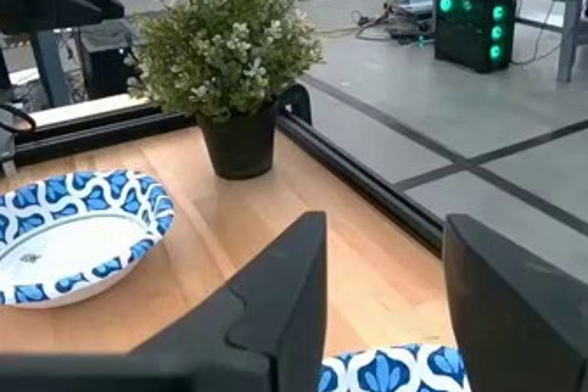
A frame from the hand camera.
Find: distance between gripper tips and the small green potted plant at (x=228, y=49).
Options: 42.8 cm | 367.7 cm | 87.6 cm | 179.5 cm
42.8 cm
